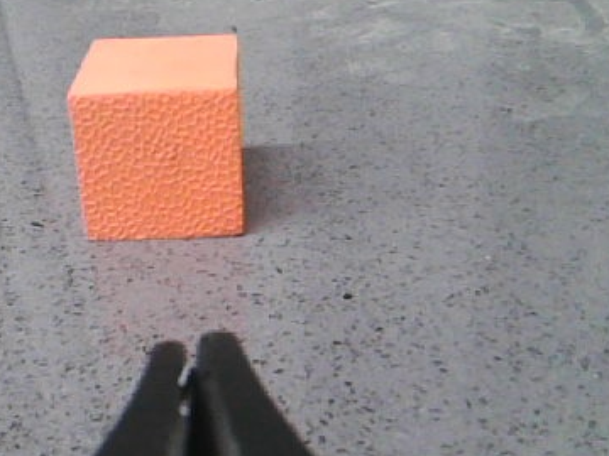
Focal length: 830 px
Please find the distance between the orange cube and the gripper's fingertips. Report lengths in inches. Format: JSON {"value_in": 7.2}
